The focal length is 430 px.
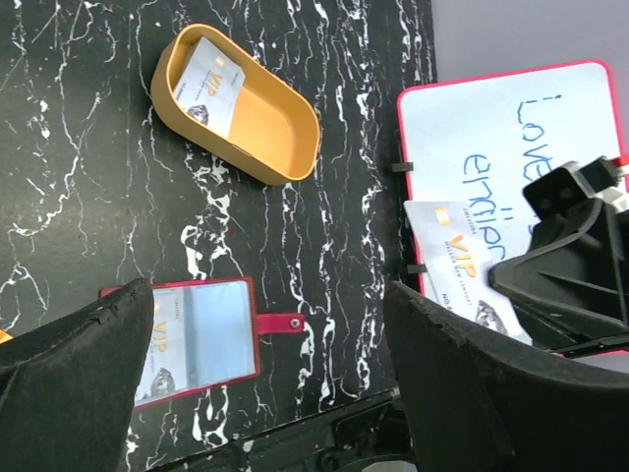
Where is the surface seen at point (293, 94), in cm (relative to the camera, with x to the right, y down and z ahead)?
(-2.4, -15.8, 47.6)

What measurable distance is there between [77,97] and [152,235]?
132 mm

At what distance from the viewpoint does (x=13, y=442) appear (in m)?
0.064

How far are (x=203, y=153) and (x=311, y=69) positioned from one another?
21.9cm

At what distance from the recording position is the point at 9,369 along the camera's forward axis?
0.067 metres

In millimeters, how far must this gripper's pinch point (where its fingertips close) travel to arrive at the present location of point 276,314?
321

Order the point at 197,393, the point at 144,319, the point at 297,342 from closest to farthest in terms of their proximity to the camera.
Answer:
1. the point at 144,319
2. the point at 197,393
3. the point at 297,342

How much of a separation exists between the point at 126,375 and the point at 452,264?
18.7 cm

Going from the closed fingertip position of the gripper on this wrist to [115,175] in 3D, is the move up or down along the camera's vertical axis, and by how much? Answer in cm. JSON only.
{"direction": "up", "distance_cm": 7.2}

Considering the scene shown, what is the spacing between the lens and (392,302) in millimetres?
141

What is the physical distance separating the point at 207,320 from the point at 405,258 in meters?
0.371

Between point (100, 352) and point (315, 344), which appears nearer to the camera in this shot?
point (100, 352)

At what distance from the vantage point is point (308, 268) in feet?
1.697

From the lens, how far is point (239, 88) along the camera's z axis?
42.9 centimetres

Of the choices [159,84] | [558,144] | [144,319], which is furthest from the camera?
[558,144]

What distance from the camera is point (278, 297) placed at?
47.8 centimetres

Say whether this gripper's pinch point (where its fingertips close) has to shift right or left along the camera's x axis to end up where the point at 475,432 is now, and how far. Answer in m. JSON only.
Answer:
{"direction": "right", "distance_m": 0.048}

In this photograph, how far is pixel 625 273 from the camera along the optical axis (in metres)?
0.278

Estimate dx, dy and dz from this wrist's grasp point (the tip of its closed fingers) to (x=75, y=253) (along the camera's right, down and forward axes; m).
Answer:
(-0.177, -0.005, 0.177)

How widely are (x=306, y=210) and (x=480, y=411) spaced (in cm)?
44.9

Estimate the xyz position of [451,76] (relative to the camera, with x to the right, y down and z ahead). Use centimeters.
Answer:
(26.0, -30.5, 84.1)

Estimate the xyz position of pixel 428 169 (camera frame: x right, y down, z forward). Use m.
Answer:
(0.168, -0.099, 0.656)

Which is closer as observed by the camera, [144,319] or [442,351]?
[442,351]

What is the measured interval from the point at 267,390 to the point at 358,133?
0.373 metres

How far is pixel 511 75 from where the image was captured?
65.7 centimetres

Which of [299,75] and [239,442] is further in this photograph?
[299,75]

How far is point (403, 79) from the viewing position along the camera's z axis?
730mm
